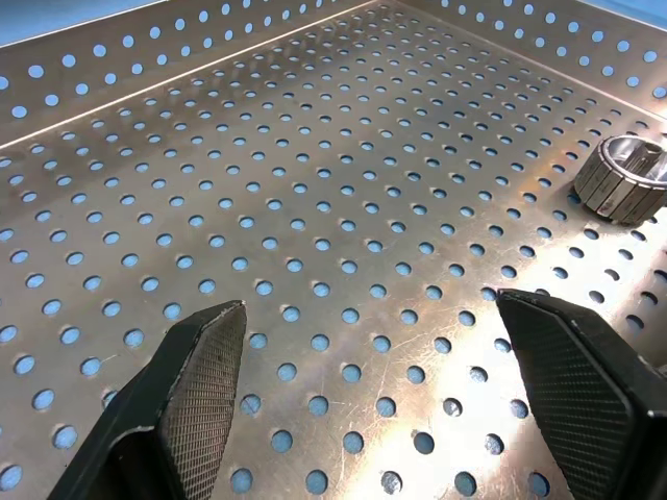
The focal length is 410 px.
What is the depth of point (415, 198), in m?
0.192
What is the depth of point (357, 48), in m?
0.267
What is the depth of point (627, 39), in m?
0.244
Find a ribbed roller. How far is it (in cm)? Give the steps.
Position in the image: (624, 180)
Endpoints: (600, 217), (652, 142)
Span in pixels = √((652 − 600)² + (217 − 142)²) = 91 px
Actual span ≈ 4.0 cm
Depth = focal length × actual span / span in pixels = 410 × 4.0 / 91 = 18.0 cm
